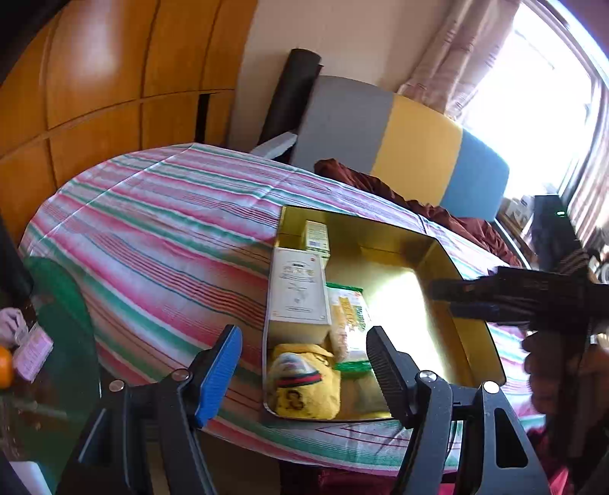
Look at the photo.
Question: Let me know the depth of the point at [390, 205]. Give it in inches.
Answer: about 22 inches

Question: Let me know the depth of the point at [261, 137]. Give it in inches.
Answer: about 43 inches

Question: Let me know the depth of the point at [128, 240]. Give it in inches.
Answer: about 11 inches

Question: Let me know the depth of the point at [140, 297]. Give it in inches.
Answer: about 9 inches

Question: Let me know the depth of the point at [122, 296]. Give it in inches.
Answer: about 8 inches

Question: Let me know the depth of the point at [168, 350]. Give it in inches.
Answer: about 7 inches

Question: What's the distance from my viewpoint to the point at [484, 371], in inches?
Answer: about 8 inches

Question: Determine the distance from the point at [484, 371] to the point at [140, 297]. Give it in inches.
Answer: about 17 inches

